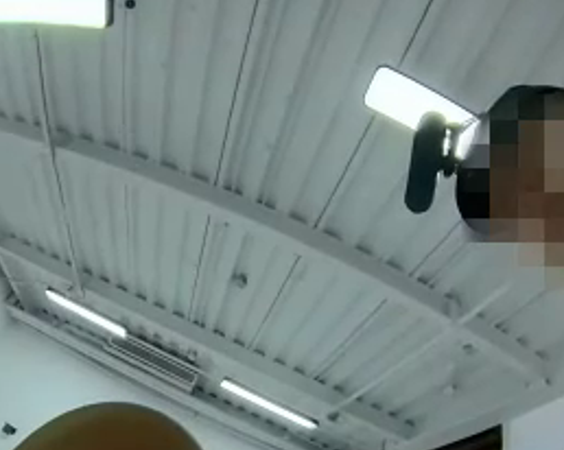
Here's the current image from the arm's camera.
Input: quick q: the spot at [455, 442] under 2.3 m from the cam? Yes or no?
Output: no
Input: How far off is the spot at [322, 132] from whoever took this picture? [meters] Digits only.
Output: 1.992
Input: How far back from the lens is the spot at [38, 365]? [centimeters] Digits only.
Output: 362.0
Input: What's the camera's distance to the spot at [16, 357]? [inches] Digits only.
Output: 140.4
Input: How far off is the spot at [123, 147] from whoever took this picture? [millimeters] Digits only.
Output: 2365
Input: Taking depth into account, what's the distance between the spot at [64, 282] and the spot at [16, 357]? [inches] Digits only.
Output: 66.9
